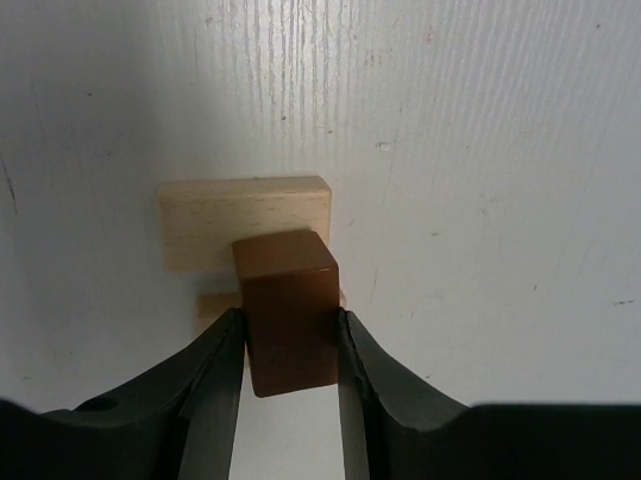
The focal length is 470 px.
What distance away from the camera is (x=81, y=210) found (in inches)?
6.21

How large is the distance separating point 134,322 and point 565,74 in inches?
7.58

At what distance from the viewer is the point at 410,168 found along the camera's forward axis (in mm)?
182

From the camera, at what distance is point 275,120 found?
161 mm

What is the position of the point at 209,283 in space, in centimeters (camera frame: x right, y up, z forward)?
(-4.3, -1.7, 18.2)

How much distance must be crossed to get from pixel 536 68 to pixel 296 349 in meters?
0.136

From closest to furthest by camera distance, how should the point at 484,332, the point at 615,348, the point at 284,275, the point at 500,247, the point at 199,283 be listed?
the point at 284,275
the point at 199,283
the point at 500,247
the point at 484,332
the point at 615,348

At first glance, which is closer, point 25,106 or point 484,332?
point 25,106

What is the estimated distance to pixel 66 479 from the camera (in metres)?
0.029

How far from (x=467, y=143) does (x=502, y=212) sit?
0.038 metres

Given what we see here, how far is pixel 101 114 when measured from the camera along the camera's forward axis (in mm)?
147

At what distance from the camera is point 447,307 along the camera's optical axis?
0.718 feet

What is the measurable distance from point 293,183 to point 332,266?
4.1cm

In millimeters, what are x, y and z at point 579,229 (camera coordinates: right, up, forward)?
(120, 5, 218)

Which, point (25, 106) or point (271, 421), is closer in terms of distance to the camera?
point (271, 421)

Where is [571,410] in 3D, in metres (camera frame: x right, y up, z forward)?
(0.020, -0.013, 0.036)

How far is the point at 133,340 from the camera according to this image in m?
0.185

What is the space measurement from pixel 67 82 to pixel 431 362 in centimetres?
19.5

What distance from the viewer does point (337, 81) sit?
161 millimetres

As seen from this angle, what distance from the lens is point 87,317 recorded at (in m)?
0.176

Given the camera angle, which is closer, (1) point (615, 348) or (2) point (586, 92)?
(2) point (586, 92)

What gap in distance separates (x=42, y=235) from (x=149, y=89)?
63 millimetres

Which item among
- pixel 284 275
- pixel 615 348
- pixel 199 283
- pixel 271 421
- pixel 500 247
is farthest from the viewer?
pixel 615 348
